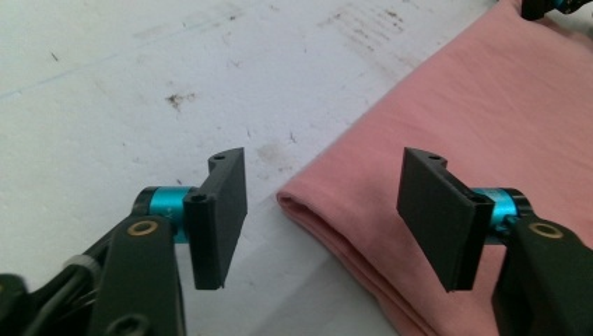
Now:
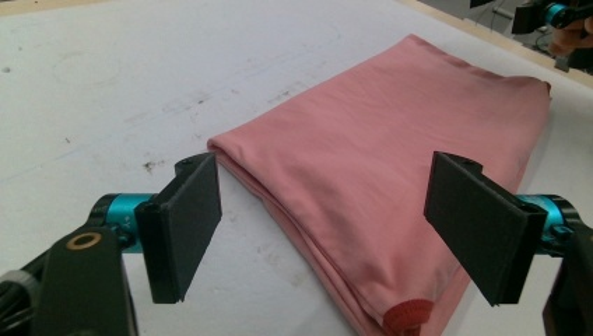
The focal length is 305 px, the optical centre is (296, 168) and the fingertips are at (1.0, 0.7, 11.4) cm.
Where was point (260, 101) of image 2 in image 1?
[308, 24]
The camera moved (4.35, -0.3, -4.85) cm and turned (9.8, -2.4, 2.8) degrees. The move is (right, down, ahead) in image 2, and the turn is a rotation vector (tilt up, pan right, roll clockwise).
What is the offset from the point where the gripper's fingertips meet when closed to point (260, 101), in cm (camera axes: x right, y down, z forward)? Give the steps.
Match in image 1: (308, 24)
Lens distortion: small
Corrected for the turn = (308, 24) rotated by (-9.8, 2.4, -2.8) degrees = (314, 83)
Shift in x = 314 − 260 = 54 px
Pixels from centre = 314 − 296 = 18 px
Depth = (focal length × move right − pixels from centre × move ahead) ÷ shift = (305 × 4.35 − 18 × (-4.85)) ÷ 54 = (1326.75 − (-87.3)) ÷ 54 = 1414.05 ÷ 54 = 26.2 cm
Right of the camera = (x − centre x) × depth ÷ focal length = (260 − 296) × 26.2 ÷ 305 = -3.1 cm
Down from the camera = (y − centre y) × depth ÷ focal length = (101 − 168) × 26.2 ÷ 305 = -5.8 cm
Offset = (right, down, depth) − fingertips = (-3.1, -5.8, 26.2) − (1.0, 0.7, 11.4) = (-4.1, -6.5, 14.8) cm
Between the fingers? no
